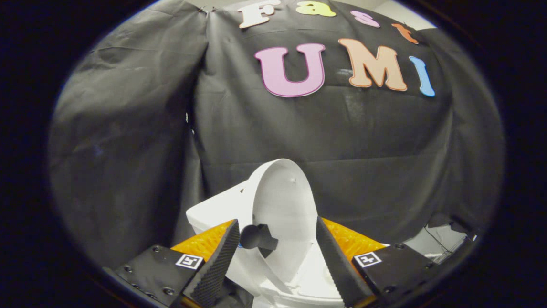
What distance separates the spot at pixel (392, 240) from the black cloth wall at (353, 136)? Answer in a sentence. -> My estimate is 83.9 centimeters.
If I'm looking through this camera, how far away is the black cloth wall at (353, 136)? Tell me briefly. -> 60.9 centimeters from the camera.
Measure the spot at pixel (359, 119) to the spot at pixel (344, 177), straight line. Tell me briefly. -> Close to 30.5 centimeters.
What depth would a depth sensor at the camera report for the spot at pixel (193, 119)? Tell me briefly. -> Maybe 67.6 centimeters.
